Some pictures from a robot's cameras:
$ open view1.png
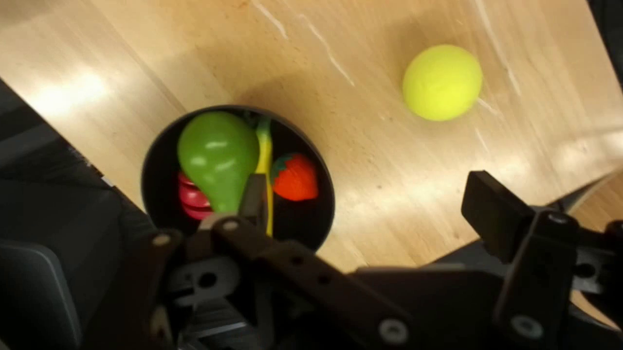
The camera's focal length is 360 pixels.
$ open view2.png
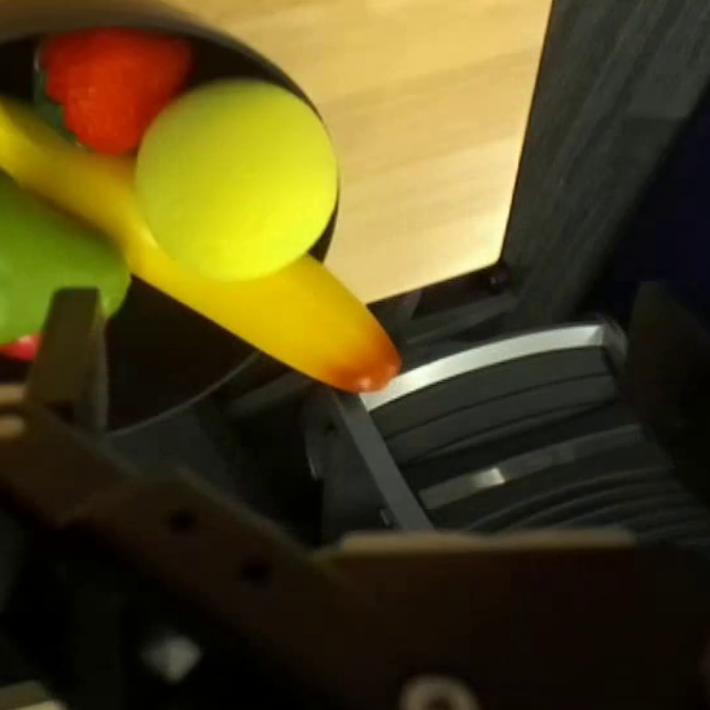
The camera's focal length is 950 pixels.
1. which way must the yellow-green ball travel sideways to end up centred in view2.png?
right
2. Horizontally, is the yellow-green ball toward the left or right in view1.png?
right
